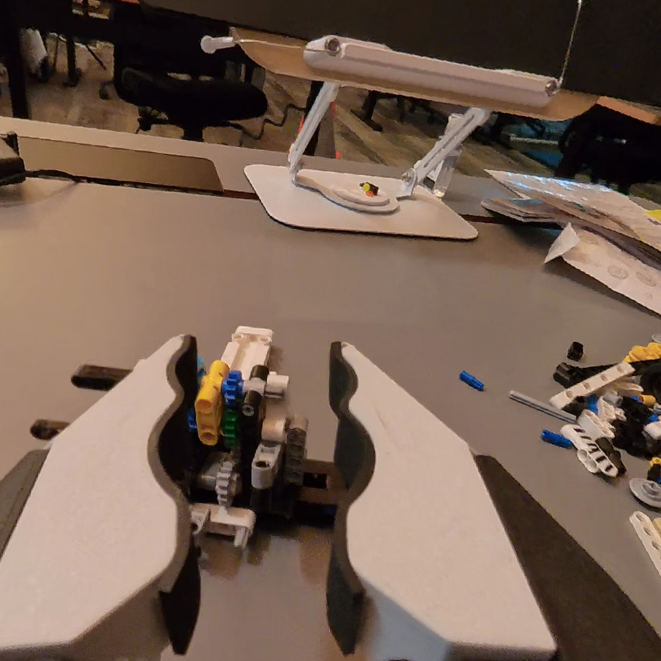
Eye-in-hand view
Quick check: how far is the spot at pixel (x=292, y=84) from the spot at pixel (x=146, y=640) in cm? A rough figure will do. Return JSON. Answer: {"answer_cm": 487}
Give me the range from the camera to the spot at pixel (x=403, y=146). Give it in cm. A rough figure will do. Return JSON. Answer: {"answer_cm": 427}
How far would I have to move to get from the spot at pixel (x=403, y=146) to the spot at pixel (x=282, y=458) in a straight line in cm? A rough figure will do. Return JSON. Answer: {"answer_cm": 434}
